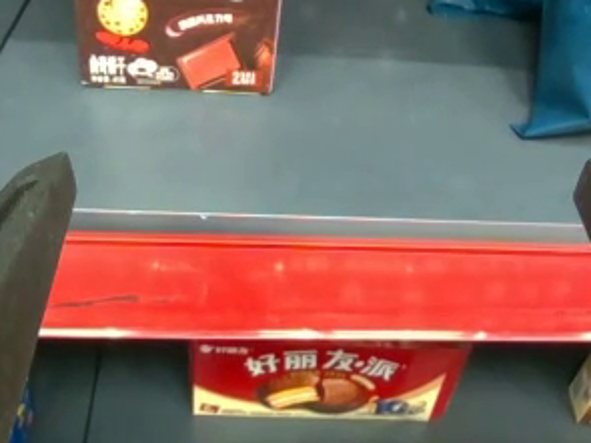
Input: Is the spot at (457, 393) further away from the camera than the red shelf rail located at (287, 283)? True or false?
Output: true
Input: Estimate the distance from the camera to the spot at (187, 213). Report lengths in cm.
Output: 24.8 cm
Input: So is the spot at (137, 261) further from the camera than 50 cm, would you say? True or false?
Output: false
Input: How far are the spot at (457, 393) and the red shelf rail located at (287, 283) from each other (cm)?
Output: 51.5 cm
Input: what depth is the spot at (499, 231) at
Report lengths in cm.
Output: 26.3 cm
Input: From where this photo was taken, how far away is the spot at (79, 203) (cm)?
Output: 24.4 cm
